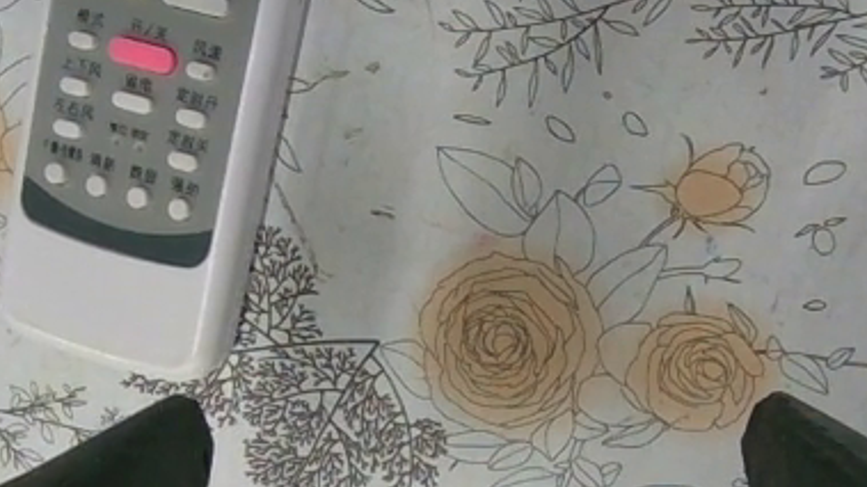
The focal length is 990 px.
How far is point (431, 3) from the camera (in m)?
0.209
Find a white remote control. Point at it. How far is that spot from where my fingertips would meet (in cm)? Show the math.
Where the fingertips would meet: at (475, 419), depth ~ 14.9 cm
White remote control: at (170, 40), depth ~ 20.2 cm
Ahead = object depth - fingertip depth = 20.2 - 14.9 = 5.3 cm
Right of the fingertips ~ -6.3 cm
Down from the fingertips ~ -7.1 cm
Total distance = sqrt(ahead**2 + right**2 + down**2) = sqrt(5.3**2 + (-6.3)**2 + (-7.1)**2) = 10.9 cm
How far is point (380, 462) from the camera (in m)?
0.228
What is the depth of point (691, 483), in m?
0.217
